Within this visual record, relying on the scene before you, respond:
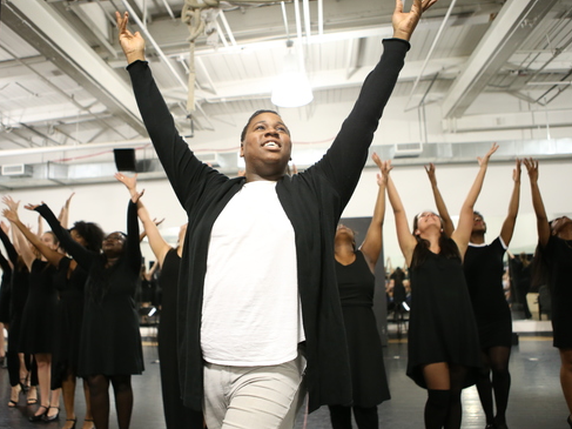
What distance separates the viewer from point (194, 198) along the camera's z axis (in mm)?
1355

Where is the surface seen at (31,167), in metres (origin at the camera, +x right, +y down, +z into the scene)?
(-4.88, -0.90, 9.04)

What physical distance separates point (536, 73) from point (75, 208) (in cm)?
864

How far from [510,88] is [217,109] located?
5212mm

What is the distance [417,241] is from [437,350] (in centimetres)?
63

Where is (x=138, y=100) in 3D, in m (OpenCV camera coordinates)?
(-0.43, -0.33, 1.38)

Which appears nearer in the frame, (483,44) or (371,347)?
(371,347)

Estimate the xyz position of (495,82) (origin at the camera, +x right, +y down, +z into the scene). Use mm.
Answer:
(3522, -2221, 8421)

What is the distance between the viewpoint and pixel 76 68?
5.51 m

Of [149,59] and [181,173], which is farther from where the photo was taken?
[149,59]

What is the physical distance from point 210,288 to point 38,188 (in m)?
10.4

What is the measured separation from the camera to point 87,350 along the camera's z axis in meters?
2.78

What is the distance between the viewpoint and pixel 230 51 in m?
6.03

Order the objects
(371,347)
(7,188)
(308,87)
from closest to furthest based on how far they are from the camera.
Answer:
(371,347)
(308,87)
(7,188)

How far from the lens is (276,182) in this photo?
1.31m

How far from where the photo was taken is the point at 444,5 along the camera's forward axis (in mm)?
5668

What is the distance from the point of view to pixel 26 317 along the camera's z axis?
3.64 metres

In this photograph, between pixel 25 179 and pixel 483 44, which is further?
pixel 25 179

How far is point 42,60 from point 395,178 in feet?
20.1

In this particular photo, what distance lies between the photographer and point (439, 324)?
2586mm

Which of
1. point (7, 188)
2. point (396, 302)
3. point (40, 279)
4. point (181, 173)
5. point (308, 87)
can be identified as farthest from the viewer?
point (7, 188)

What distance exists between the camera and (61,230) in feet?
9.68

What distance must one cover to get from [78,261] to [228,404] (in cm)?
217
